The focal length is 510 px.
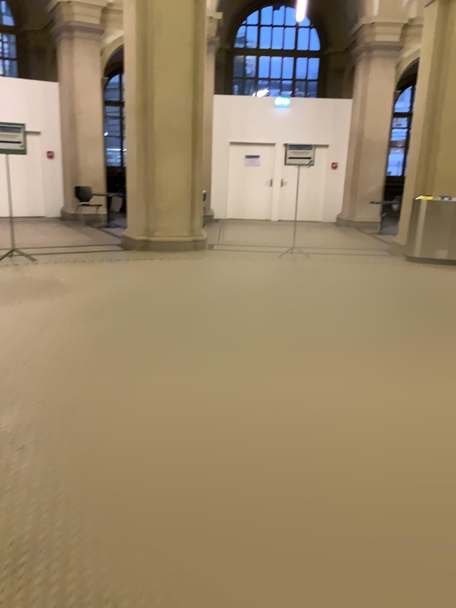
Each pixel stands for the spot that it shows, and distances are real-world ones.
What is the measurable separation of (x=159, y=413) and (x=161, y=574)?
1184 millimetres

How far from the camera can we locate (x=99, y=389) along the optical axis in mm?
3133

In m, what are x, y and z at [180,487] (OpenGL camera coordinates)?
(-0.20, -0.83, -2.22)

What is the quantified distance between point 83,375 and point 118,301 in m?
1.72

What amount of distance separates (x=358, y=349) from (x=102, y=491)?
2453 millimetres

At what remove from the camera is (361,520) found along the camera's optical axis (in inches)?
80.7

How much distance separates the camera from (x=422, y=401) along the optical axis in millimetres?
3141

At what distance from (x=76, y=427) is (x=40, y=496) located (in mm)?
578

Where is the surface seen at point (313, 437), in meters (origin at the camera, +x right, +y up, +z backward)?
(0.46, -0.74, -2.68)

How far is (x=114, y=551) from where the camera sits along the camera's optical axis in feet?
6.03

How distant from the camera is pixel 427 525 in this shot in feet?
6.72

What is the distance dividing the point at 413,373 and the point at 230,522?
2.07m

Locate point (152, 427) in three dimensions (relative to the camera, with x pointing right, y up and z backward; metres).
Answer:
(-0.40, -0.70, -2.72)

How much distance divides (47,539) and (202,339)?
2311 mm

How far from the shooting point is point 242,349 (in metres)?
3.90

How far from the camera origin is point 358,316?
486cm

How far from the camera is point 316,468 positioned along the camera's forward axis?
7.89ft

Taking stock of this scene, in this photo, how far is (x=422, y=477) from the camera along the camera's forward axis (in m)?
2.36
